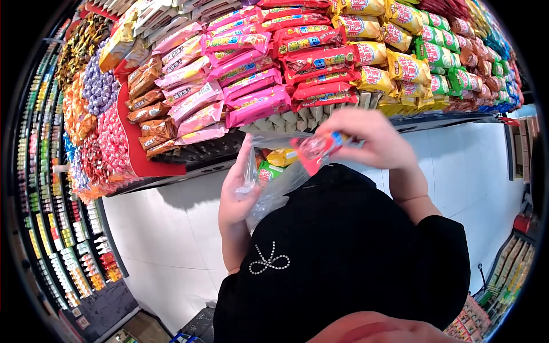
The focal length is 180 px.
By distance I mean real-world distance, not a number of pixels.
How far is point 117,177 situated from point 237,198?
62.3 centimetres

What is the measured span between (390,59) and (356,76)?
8.6 cm

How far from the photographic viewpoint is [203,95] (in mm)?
286

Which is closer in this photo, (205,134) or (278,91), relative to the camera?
(278,91)

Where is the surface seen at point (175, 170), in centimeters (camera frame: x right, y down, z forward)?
(-32.4, -1.8, 50.5)

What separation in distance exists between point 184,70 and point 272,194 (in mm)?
292

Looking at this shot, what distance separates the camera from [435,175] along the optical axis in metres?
1.164

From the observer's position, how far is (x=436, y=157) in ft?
3.770

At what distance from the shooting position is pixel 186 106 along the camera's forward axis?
0.298 meters

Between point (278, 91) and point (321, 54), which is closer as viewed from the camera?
point (321, 54)

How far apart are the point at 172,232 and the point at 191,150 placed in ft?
5.545

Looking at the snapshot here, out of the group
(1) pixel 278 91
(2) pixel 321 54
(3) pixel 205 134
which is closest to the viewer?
(2) pixel 321 54

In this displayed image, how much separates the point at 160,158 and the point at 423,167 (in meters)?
1.959

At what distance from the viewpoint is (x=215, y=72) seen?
25.3 centimetres

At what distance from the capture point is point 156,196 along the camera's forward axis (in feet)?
5.510

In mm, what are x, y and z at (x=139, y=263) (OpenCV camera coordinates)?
(-1870, 1194, 1631)

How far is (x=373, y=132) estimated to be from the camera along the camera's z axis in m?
0.161

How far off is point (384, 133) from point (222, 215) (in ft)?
0.868

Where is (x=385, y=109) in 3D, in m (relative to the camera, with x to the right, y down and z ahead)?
(0.282, -0.171, 0.364)

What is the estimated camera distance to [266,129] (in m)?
0.392

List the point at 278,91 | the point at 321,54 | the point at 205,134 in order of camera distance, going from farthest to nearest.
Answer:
the point at 205,134 → the point at 278,91 → the point at 321,54

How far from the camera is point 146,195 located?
171.1 cm
